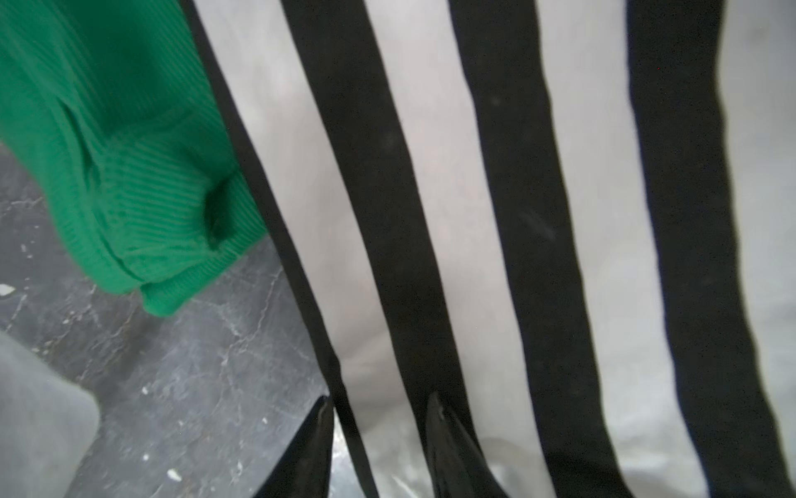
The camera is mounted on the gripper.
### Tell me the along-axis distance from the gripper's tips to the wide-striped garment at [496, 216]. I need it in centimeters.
1.6 centimetres

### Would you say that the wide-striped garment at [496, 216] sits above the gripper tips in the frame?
Yes

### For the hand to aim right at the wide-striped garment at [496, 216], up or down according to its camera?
Up

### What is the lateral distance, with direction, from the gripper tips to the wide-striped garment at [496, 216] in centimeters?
3.2 centimetres right

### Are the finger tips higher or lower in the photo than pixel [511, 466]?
Higher

